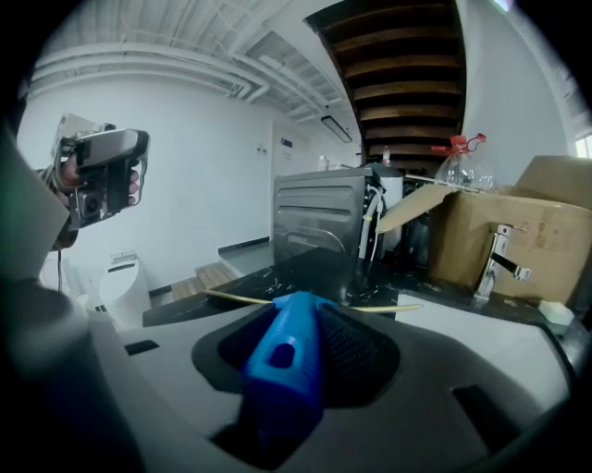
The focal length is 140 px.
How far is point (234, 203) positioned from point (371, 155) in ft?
6.998

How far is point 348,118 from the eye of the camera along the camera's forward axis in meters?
2.407

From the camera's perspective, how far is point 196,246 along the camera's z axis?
5.104 ft

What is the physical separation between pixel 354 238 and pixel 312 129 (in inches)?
131.36

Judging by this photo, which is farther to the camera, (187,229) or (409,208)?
(187,229)

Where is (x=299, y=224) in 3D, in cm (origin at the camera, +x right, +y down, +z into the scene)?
(1.2, -5.6, 70.8)

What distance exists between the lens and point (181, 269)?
143.5 centimetres

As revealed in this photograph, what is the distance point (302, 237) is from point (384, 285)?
1.594ft

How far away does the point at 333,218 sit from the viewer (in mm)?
580

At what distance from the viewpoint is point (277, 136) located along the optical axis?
7.107ft

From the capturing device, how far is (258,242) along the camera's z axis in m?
2.349

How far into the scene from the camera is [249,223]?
213.2cm

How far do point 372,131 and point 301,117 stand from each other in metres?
1.528

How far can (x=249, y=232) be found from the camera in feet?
7.103

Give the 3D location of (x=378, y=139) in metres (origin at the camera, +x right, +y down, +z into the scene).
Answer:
(1.117, -1.313, 1.526)

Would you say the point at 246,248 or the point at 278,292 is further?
the point at 246,248

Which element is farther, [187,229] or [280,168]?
[280,168]

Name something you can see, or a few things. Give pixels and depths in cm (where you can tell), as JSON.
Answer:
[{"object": "black marble counter", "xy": [277, 272], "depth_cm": 31.5}, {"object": "steel appliance", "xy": [318, 217], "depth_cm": 62.5}, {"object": "cardboard box", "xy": [518, 231]}, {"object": "blue ribbed handle", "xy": [283, 365]}, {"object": "spray bottle", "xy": [458, 166]}, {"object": "faucet", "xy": [499, 259]}]
